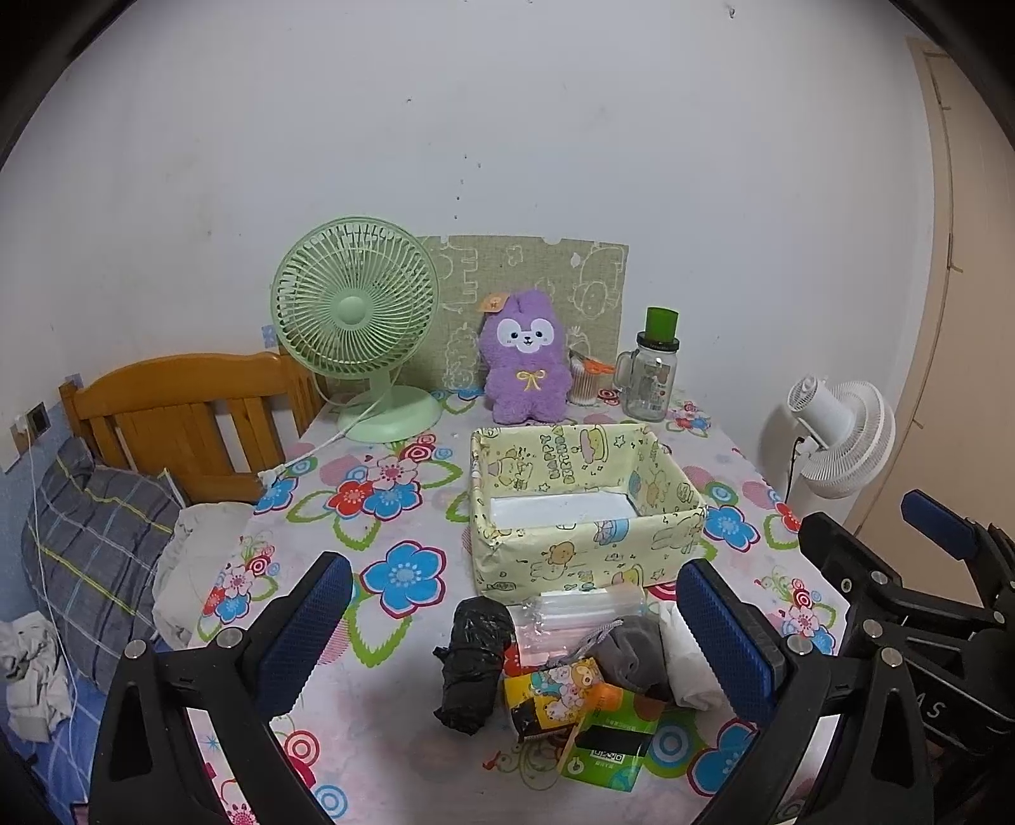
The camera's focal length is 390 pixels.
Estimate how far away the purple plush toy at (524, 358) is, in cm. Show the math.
Physical size: about 12.3 cm
Opposite edges: (487, 363), (563, 353)
Size in the image = sqrt((563 - 487)^2 + (363 - 353)^2) = 77 px
Depth = focal length * physical size / size in the image = 390 * 12.3 / 77 = 62.3 cm
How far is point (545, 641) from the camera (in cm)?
28.7
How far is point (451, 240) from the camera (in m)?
0.590
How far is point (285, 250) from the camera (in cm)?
55.4
